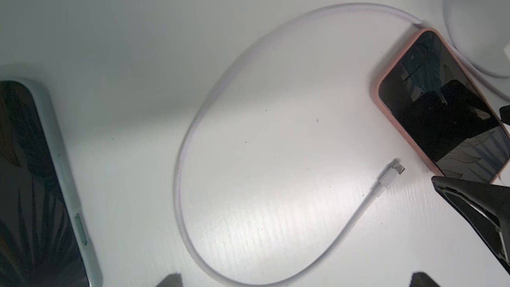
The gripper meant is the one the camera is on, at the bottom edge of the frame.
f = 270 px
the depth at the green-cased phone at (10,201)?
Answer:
~16.5 centimetres
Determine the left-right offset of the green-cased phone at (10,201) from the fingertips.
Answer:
Left by 17.7 centimetres
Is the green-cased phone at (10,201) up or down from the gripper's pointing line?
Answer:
Down
